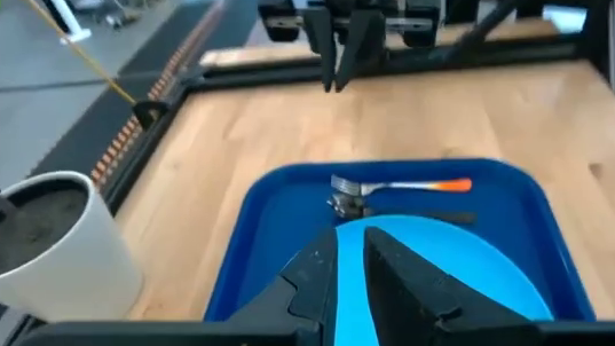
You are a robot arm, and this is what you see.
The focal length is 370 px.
Which object, pixel (139, 21) or pixel (21, 268), has more distance to the camera?
Answer:
Pixel (139, 21)
Which object, pixel (34, 22) or pixel (147, 274), has more distance to the camera?
Answer:
Pixel (34, 22)
Which object, pixel (66, 283) or pixel (198, 101), has more distance to the camera?
Answer:
Pixel (198, 101)
Estimate the camera's range to pixel (238, 251). Use inches. Write numbers in words.
Answer:
Sixteen inches
Please estimate how far pixel (139, 21) lies from pixel (198, 101). Use inches. Write numbers in words.
Answer:
One hundred thirty-nine inches
How far off is pixel (147, 274) from pixel (238, 251) in inches? Write numbers in words.
Answer:
Five inches
